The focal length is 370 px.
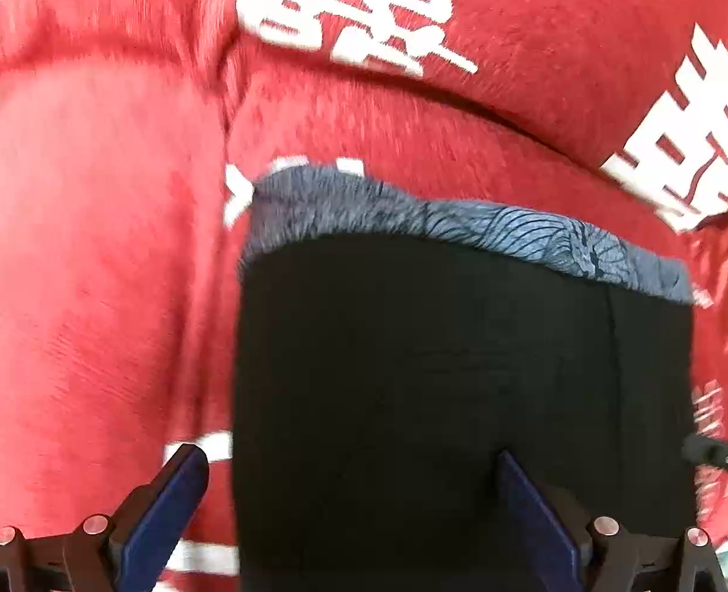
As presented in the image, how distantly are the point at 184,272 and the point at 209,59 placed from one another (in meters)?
0.155

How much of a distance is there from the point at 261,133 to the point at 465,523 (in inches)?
9.24

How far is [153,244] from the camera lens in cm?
16.5

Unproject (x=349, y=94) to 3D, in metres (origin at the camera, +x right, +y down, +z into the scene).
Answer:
(-0.009, -0.146, 0.235)

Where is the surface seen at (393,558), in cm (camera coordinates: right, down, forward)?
(1.0, 8.4, 9.6)

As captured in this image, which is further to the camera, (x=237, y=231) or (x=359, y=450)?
(x=237, y=231)

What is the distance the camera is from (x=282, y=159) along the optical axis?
0.669 ft

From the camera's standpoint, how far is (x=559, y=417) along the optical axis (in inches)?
5.20

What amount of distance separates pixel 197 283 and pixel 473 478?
0.154m

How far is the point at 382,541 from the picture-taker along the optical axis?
0.098 meters

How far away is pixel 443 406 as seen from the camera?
0.402 ft

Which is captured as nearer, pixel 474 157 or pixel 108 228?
pixel 108 228

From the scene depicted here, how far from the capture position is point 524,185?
0.799 ft

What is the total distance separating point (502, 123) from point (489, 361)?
226 millimetres

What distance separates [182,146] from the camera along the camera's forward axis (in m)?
0.193

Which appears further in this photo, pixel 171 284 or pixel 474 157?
pixel 474 157

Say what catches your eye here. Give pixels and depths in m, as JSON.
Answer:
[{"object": "pants", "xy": [436, 391], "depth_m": 0.125}, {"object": "red blanket", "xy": [51, 296], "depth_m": 0.125}]

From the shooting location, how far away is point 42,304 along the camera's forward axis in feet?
0.398
